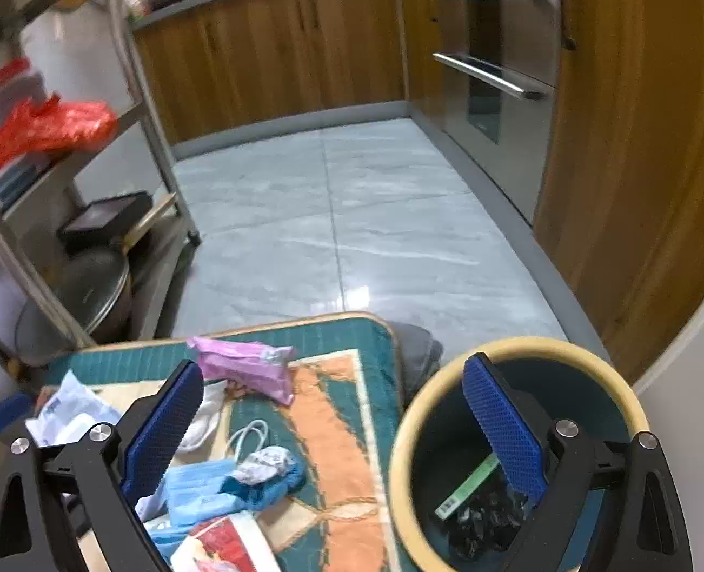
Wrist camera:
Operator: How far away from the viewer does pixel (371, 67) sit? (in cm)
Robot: 126.4 centimeters.
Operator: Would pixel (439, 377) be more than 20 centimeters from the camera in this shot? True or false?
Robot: True.
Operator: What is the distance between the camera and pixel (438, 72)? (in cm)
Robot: 92.5 centimeters.
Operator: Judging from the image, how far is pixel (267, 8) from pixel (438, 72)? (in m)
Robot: 0.779 meters.
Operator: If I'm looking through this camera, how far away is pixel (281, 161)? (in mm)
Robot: 1250 millimeters.
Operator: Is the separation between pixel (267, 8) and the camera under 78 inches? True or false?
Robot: True.
